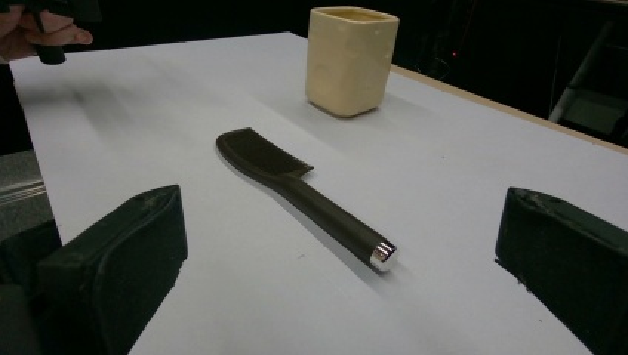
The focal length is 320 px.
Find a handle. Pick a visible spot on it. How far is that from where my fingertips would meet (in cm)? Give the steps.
Where the fingertips would meet: pixel (338, 195), depth ≈ 11.2 cm
Handle: pixel (354, 234), depth ≈ 21.2 cm
Ahead = object depth - fingertip depth = 21.2 - 11.2 = 10.0 cm
Right of the fingertips ≈ 1.8 cm
Down from the fingertips ≈ 3.1 cm
Distance = √(ahead² + right² + down²) = √(10.0² + 1.8² + 3.1²) = 10.6 cm
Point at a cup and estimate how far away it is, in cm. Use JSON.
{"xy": [351, 33], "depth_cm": 32.4}
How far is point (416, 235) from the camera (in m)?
0.239
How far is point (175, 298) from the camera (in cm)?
18.5
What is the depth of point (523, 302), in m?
0.199
